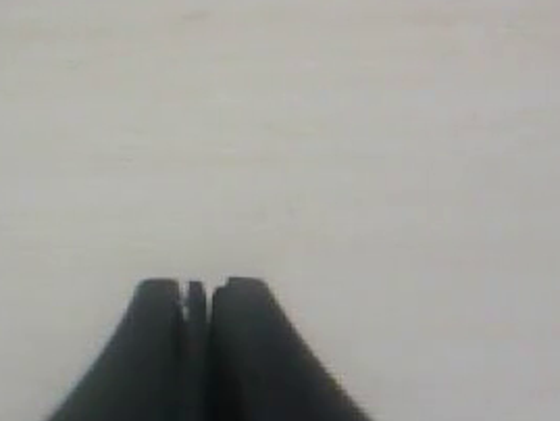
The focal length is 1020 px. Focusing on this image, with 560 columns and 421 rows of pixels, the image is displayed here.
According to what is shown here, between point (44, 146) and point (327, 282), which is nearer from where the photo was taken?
point (327, 282)

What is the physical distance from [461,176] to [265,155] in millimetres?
86

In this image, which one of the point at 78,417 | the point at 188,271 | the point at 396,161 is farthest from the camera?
the point at 396,161

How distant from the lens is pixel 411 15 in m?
0.564

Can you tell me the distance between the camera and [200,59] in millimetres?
525

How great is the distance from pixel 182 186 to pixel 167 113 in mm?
59

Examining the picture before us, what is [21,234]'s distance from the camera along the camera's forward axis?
0.414 meters

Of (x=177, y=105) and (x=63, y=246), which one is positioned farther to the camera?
(x=177, y=105)

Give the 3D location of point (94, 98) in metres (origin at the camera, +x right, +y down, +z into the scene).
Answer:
(-0.091, -0.054, 0.494)

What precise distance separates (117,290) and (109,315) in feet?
0.043

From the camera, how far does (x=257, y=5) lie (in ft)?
1.882

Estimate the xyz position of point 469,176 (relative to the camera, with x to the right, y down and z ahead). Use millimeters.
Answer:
(82, -15, 450)

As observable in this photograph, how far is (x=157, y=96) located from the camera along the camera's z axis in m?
0.497

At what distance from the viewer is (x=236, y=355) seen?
0.097 m

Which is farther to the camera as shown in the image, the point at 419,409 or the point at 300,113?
the point at 300,113

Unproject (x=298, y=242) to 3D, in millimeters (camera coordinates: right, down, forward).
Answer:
(7, 13, 412)

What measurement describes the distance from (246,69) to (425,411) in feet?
0.750

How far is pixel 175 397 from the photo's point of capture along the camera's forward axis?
88 mm

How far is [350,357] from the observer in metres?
0.365

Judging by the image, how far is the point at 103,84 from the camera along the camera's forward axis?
1.655 feet

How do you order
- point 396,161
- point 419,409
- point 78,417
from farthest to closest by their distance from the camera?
1. point 396,161
2. point 419,409
3. point 78,417

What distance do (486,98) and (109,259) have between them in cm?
20.5

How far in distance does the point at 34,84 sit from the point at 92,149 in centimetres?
6.7
